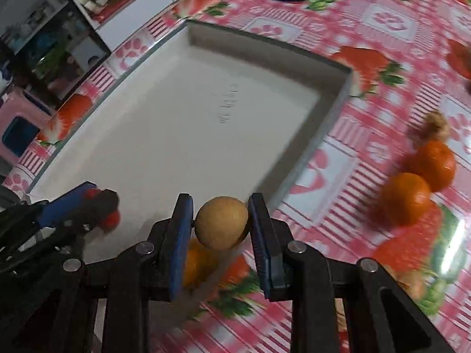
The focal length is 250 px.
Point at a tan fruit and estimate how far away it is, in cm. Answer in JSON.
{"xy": [221, 228], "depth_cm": 10.1}
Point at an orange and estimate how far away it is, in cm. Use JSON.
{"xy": [405, 197], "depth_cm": 11.8}
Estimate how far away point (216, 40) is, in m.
0.278
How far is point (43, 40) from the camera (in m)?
1.056
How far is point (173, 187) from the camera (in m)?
0.202
